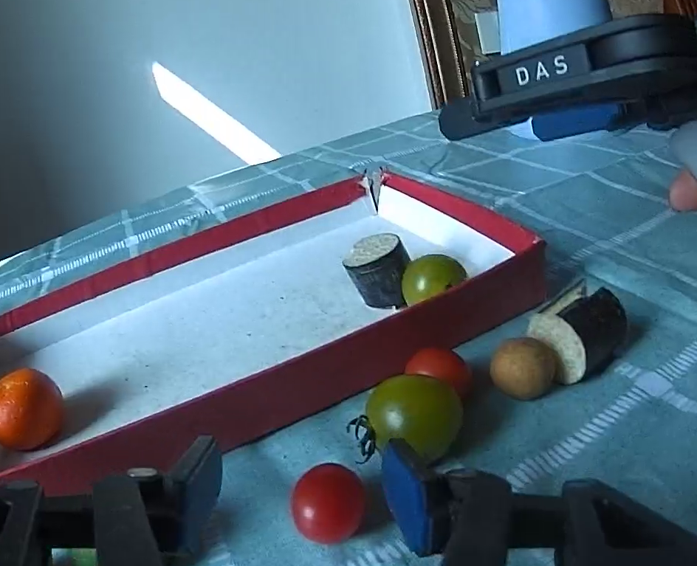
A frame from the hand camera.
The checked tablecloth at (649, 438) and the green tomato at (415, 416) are 89 millimetres apart.
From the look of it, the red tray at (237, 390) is 206 millimetres from the camera.
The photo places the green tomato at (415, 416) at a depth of 184 millimetres.
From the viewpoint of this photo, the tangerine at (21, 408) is 224 millimetres away.
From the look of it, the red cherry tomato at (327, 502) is 162 millimetres from the camera.
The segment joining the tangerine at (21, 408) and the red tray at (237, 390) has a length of 115 millimetres.
